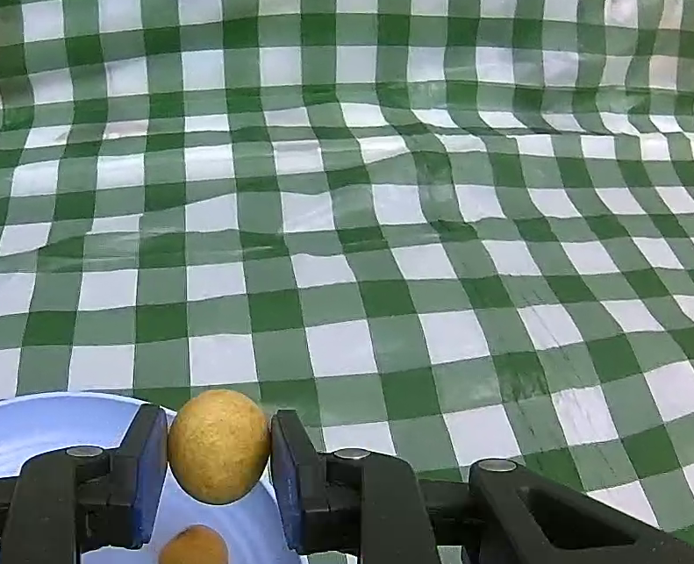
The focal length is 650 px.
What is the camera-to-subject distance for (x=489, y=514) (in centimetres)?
8.6

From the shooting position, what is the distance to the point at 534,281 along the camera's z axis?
38.6 cm

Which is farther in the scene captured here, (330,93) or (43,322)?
(330,93)

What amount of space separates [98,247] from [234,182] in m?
0.10

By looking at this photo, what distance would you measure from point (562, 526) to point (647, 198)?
45.3cm

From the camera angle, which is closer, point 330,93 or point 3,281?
point 3,281

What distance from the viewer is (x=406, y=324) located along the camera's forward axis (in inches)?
13.76

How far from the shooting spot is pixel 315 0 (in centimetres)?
47.5

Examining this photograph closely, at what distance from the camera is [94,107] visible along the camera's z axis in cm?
47.8

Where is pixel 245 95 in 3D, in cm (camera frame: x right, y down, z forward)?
(-7.8, -14.9, 50.4)

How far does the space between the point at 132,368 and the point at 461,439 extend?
16.6 centimetres

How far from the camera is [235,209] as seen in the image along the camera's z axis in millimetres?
407

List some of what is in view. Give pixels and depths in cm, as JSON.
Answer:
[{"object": "yellow fruit", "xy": [219, 446], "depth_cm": 12.5}]

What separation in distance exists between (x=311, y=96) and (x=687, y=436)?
0.37m

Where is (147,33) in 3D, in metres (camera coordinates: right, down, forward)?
(-0.146, -0.190, 0.458)

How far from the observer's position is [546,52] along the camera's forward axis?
1.725ft

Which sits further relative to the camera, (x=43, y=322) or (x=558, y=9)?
(x=558, y=9)

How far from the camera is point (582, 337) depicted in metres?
0.35
